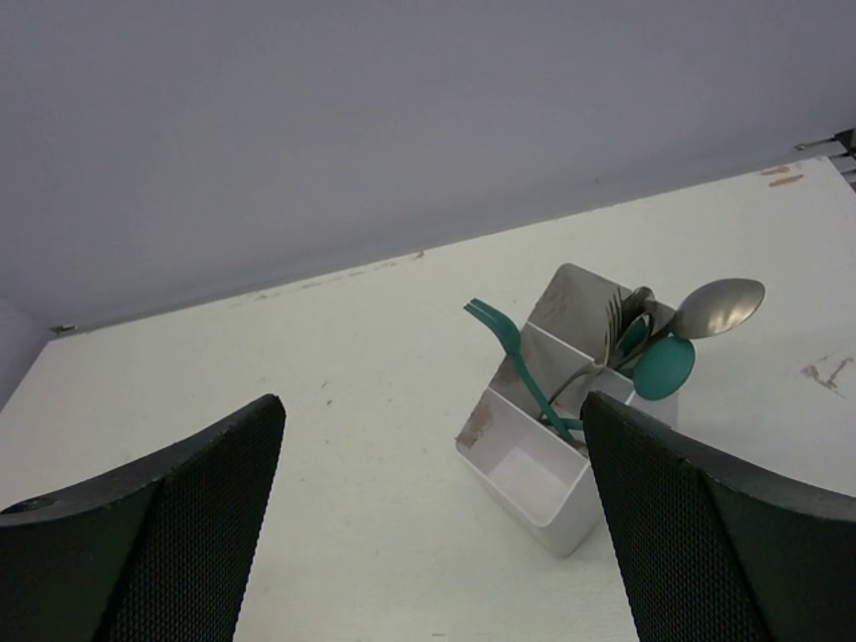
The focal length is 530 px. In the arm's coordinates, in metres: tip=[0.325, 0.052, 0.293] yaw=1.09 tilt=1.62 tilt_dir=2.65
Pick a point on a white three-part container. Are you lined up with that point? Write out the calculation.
White three-part container: pixel (532, 474)
Where the gripper would land, going straight down: (588, 628)
Offset right in the image ≈ -0.023 m
Offset up in the image ≈ 0.112 m
Image right, in the arm's axes = (cos(yaw), sin(yaw)) = (cos(1.09), sin(1.09)) = (0.462, 0.887)
Image up, in the arm's axes = (-sin(yaw), cos(yaw)) = (-0.887, 0.462)
Move = offset right · image right + offset up · image up = -0.023 · (0.462, 0.887) + 0.112 · (-0.887, 0.462) = (-0.110, 0.031) m
New position = tip + move = (0.325, 0.052) + (-0.110, 0.031) = (0.215, 0.083) m
Distance to move = √((-0.110)² + 0.031²) = 0.114 m
Lined up (within 0.02 m)? 0.114 ≥ 0.02, so no
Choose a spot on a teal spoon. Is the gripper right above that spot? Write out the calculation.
Teal spoon: pixel (664, 368)
Where the gripper would land, going straight down: (588, 628)
Offset right in the image ≈ 0.080 m
Offset up in the image ≈ 0.094 m
Image right, in the arm's axes = (cos(yaw), sin(yaw)) = (cos(1.09), sin(1.09)) = (0.462, 0.887)
Image up, in the arm's axes = (-sin(yaw), cos(yaw)) = (-0.887, 0.462)
Move = offset right · image right + offset up · image up = 0.080 · (0.462, 0.887) + 0.094 · (-0.887, 0.462) = (-0.046, 0.114) m
New position = tip + move = (0.325, 0.052) + (-0.046, 0.114) = (0.279, 0.166) m
Distance to move = √((-0.046)² + 0.114²) = 0.123 m
Lined up (within 0.02 m)? 0.123 ≥ 0.02, so no
